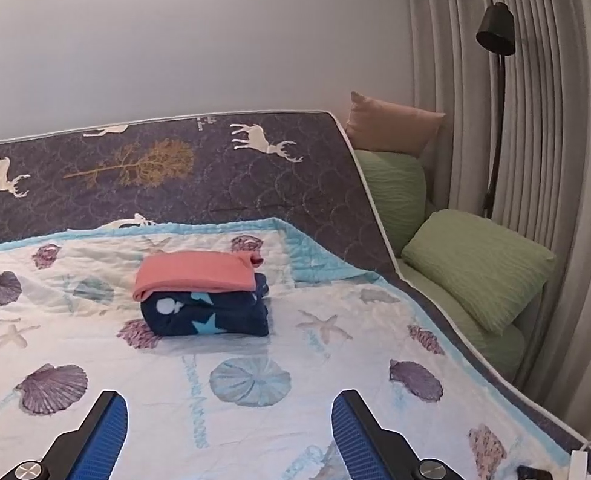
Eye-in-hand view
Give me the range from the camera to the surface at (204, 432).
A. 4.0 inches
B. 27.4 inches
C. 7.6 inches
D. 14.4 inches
D

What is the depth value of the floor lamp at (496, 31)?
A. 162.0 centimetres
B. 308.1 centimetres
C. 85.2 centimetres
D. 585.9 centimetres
C

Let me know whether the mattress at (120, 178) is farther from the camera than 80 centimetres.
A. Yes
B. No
A

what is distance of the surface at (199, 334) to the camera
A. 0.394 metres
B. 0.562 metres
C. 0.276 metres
B

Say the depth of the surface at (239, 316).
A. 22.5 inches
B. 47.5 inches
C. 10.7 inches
A

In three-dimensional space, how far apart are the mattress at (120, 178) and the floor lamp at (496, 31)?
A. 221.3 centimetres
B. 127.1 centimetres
B

